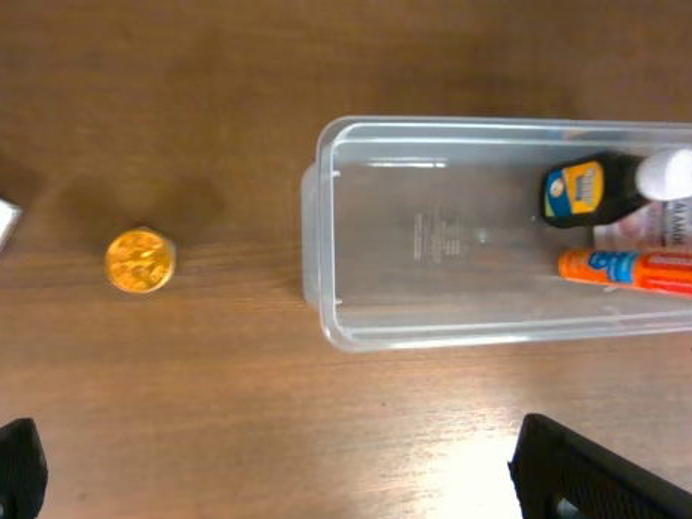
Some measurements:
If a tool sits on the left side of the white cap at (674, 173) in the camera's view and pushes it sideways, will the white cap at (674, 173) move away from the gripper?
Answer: yes
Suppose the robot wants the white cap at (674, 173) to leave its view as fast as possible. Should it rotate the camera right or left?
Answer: left
